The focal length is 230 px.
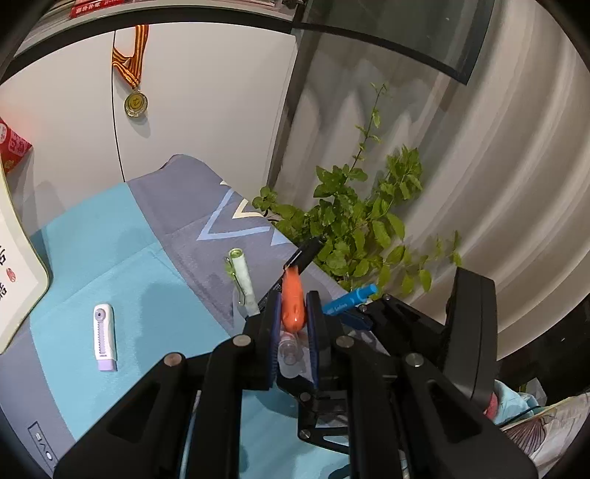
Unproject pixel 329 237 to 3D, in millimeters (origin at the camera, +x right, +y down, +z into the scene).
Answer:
(82, -8, 555)

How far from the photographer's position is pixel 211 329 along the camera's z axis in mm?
215

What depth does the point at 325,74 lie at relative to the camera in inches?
23.58

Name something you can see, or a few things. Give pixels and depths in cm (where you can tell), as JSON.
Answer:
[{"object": "purple-white correction tape", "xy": [104, 337]}, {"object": "orange pen", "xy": [292, 302], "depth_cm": 11.8}, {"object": "teal mat", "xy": [110, 265], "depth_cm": 22.0}]

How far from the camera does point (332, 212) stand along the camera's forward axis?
49.6cm

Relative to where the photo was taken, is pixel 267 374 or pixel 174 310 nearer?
pixel 267 374

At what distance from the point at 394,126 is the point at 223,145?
50.4cm

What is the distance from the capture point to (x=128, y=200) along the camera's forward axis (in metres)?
0.299

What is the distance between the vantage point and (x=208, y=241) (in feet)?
0.953

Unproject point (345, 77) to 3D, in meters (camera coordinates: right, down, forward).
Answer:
(0.154, -0.512, 0.565)

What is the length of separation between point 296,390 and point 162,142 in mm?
608

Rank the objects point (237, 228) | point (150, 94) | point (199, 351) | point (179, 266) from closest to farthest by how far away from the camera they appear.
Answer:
point (199, 351) → point (179, 266) → point (237, 228) → point (150, 94)

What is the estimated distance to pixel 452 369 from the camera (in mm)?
61

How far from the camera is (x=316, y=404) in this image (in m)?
0.118

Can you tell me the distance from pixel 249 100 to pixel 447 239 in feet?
2.342

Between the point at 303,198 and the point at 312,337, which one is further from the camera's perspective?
the point at 303,198

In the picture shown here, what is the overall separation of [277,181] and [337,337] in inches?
37.35

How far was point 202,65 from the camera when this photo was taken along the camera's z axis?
39.5 cm
